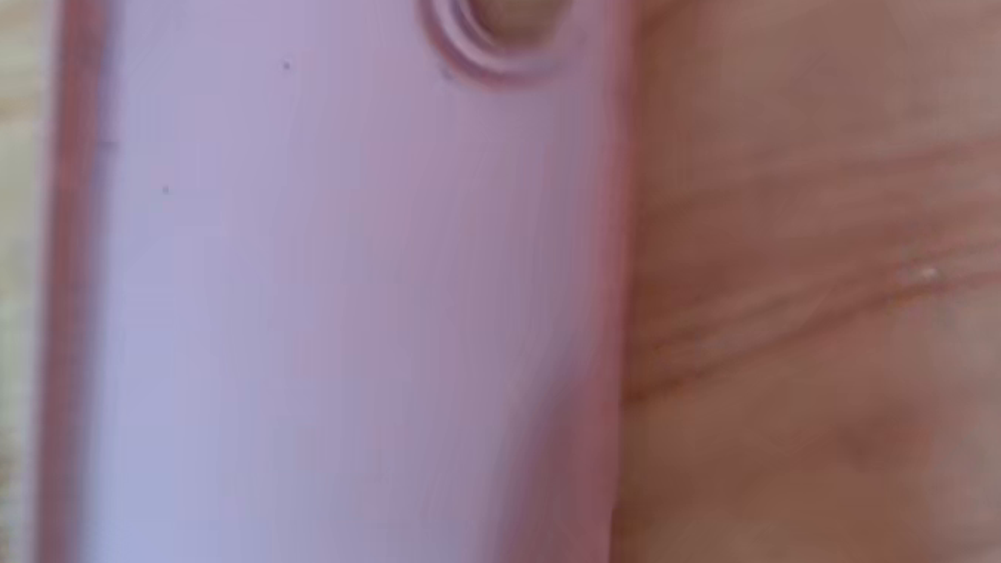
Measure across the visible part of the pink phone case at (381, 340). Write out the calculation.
Actual span ≈ 7.5 cm
Endpoints: (42, 328), (619, 350)
Span in the image = √((619 - 42)² + (350 - 328)²) = 577 px
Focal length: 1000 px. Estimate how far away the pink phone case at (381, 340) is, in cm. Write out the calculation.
Depth = focal length · actual span / span in the image = 1000 · 7.5 / 577 = 13.0 cm
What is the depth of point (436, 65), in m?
0.120
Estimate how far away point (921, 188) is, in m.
0.109
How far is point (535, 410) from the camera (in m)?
0.116
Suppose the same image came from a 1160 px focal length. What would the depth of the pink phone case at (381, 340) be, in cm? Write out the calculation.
Depth = focal length · actual span / span in the image = 1160 · 7.5 / 577 = 15.1 cm
